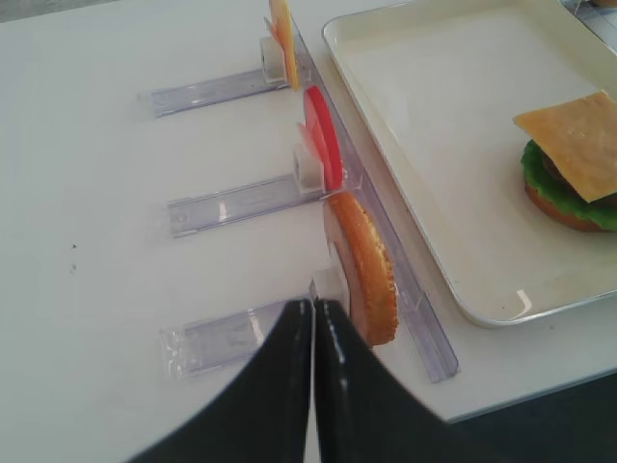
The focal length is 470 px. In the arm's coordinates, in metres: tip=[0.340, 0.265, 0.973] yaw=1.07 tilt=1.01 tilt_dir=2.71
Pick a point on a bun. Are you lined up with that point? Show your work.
Bun: at (364, 266)
Where the gripper would land, going straight down: (345, 460)
Error right in the image ≈ 0.018 m
Error up in the image ≈ 0.081 m
Image right, in the arm's axes = (cos(yaw), sin(yaw)) = (cos(1.07), sin(1.07)) = (0.480, 0.877)
Image up, in the arm's axes = (-sin(yaw), cos(yaw)) = (-0.877, 0.480)
Move = error right × image right + error up × image up = 0.018 × (0.480, 0.877) + 0.081 × (-0.877, 0.480) = (-0.062, 0.055) m
New position = tip + move = (0.340, 0.265) + (-0.062, 0.055) = (0.278, 0.320) m
Length of the move = √((-0.062)² + 0.055²) = 0.083 m
Lined up (within 0.02 m)? 0.083 ≥ 0.02, so no
